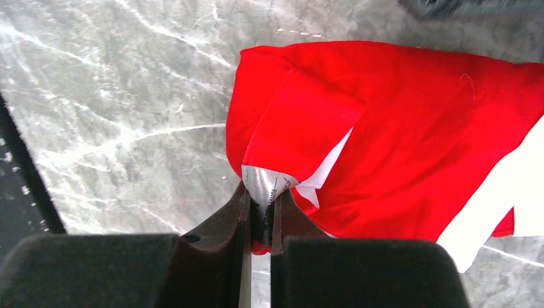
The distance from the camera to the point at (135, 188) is 16.5 cm.
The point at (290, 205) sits 10.6 cm from the camera.
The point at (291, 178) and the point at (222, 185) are 5.8 cm apart.
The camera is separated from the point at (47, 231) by 18.0 cm.
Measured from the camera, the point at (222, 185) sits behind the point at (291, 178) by 4.3 cm.
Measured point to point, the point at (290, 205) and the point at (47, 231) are 17.4 cm apart.
